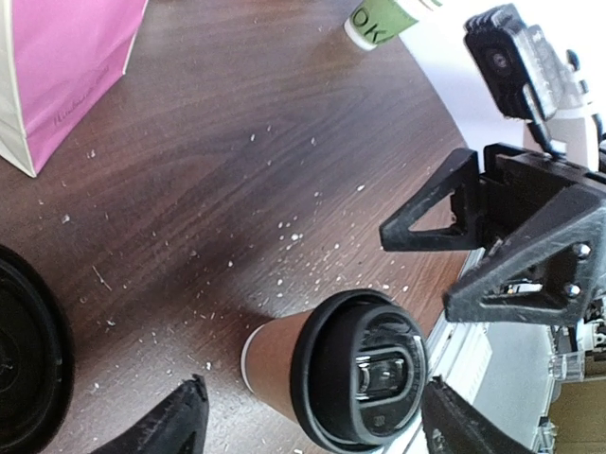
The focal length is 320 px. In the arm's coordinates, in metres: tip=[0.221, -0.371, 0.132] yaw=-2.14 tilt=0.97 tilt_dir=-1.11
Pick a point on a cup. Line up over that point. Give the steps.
Cup: at (284, 364)
Spot straight below the gripper: (202, 368)
Gap right in the picture ≈ 0.018 m
Gap up in the picture ≈ 0.008 m
Picture right, in the arm's axes = (cos(yaw), sin(yaw)) = (cos(-2.14), sin(-2.14)) = (-0.539, -0.842)
Picture up, in the arm's axes = (-sin(yaw), cos(yaw)) = (0.842, -0.539)
Move = gap right × picture right + gap up × picture up = 0.018 × (-0.539, -0.842) + 0.008 × (0.842, -0.539) = (-0.003, -0.019) m
Goal = tip + move = (0.221, -0.371) + (-0.003, -0.019) = (0.218, -0.390) m
Distance to move = √((-0.003)² + (-0.019)²) = 0.019 m
Lined up before the move (within 0.02 m)? 0.019 < 0.02, so yes
